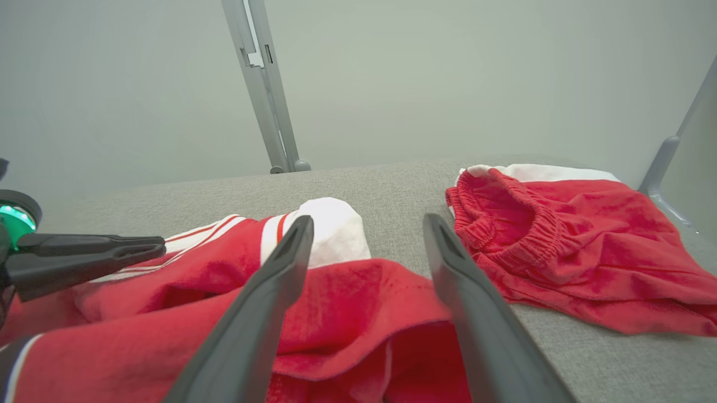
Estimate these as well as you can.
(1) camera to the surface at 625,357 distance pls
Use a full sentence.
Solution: The camera sees the surface at 625,357 at a depth of 15.2 centimeters.
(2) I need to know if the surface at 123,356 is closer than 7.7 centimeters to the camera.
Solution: no
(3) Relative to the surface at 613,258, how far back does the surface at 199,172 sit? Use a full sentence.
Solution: Subtracting the depth of the surface at 613,258 from that of the surface at 199,172 gives 53.2 centimeters.
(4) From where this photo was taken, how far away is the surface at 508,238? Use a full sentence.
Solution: Relative to the camera, the surface at 508,238 sits at a depth of 19.6 centimeters.
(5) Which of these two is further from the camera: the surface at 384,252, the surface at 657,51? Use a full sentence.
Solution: In terms of distance to the camera, between the surface at 384,252 and the surface at 657,51 the larger belongs to the surface at 657,51.
